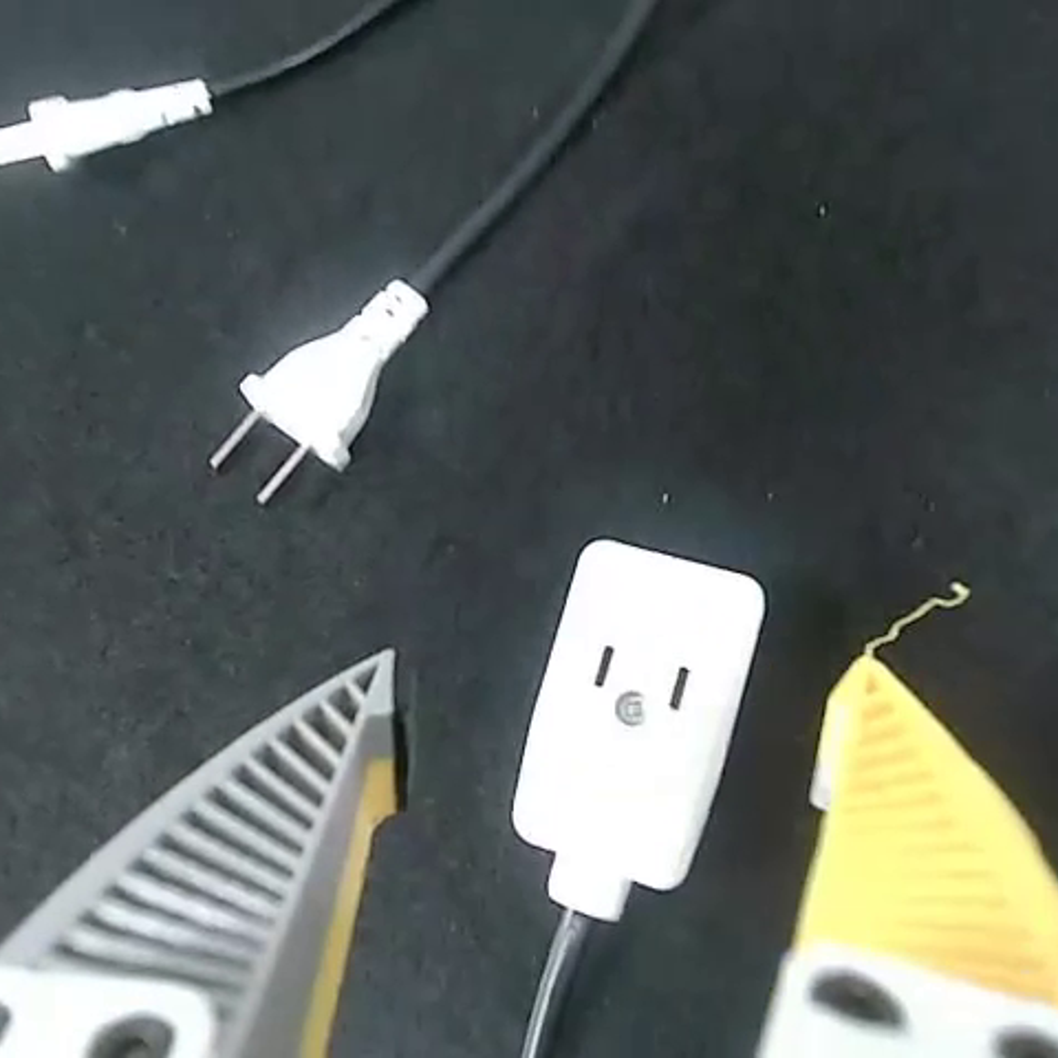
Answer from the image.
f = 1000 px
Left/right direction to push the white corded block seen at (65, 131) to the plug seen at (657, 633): right.
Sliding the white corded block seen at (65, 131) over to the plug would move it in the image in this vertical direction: down.
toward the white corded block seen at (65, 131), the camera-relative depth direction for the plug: farther
